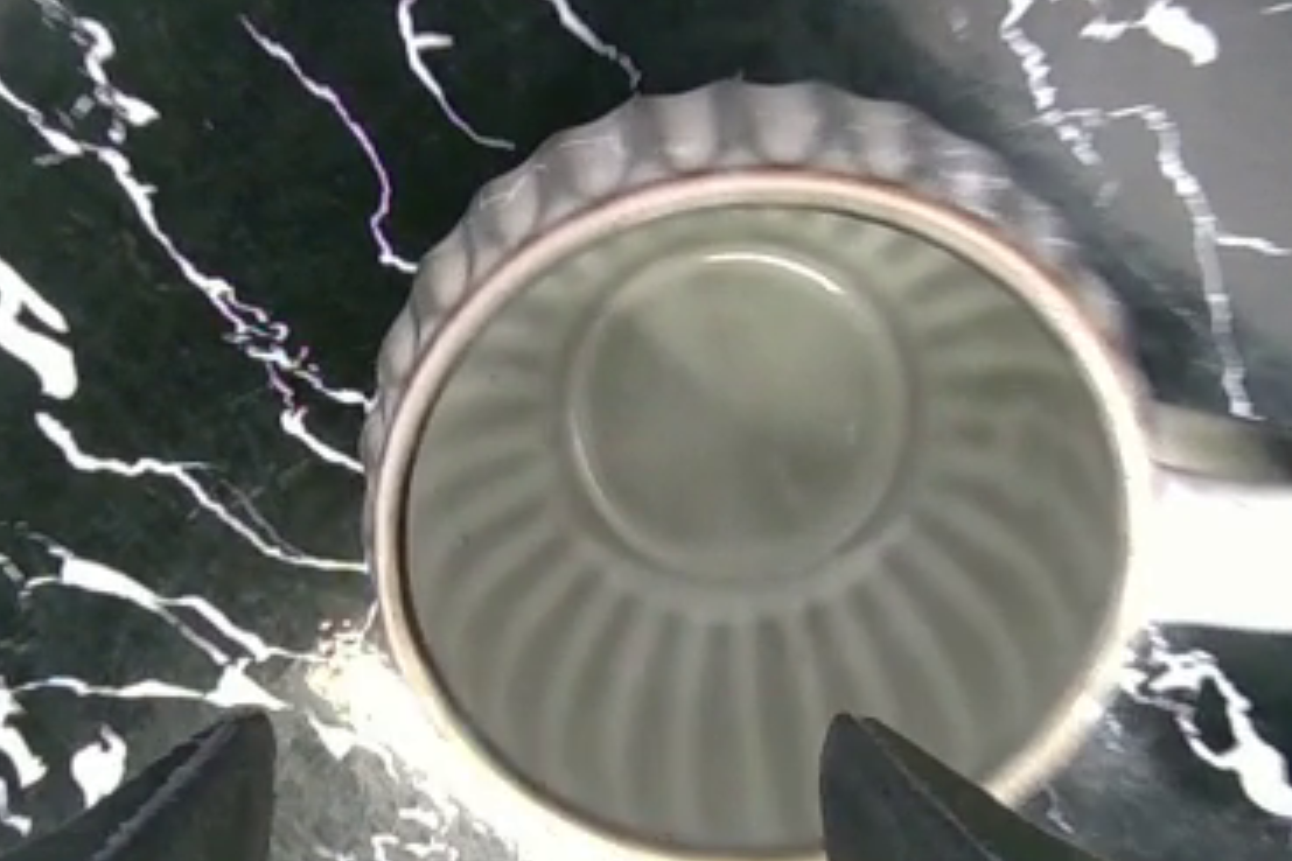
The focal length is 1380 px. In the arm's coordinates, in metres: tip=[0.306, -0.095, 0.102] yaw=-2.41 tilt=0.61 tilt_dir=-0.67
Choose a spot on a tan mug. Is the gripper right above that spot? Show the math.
Tan mug: at (768, 432)
Where the gripper would land: (612, 548)
Error right in the image ≈ 0.025 m
Error up in the image ≈ 0.019 m
Image right, in the arm's axes = (cos(yaw), sin(yaw)) = (cos(-2.41), sin(-2.41)) = (-0.744, -0.668)
Image up, in the arm's axes = (-sin(yaw), cos(yaw)) = (0.668, -0.744)
Move = error right · image right + error up · image up = 0.025 · (-0.744, -0.668) + 0.019 · (0.668, -0.744) = (-0.006, -0.031) m
New position = tip + move = (0.306, -0.095) + (-0.006, -0.031) = (0.300, -0.126) m
Length of the move = √((-0.006)² + (-0.031)²) = 0.032 m
Lined up (within 0.02 m)? 0.032 ≥ 0.02, so no
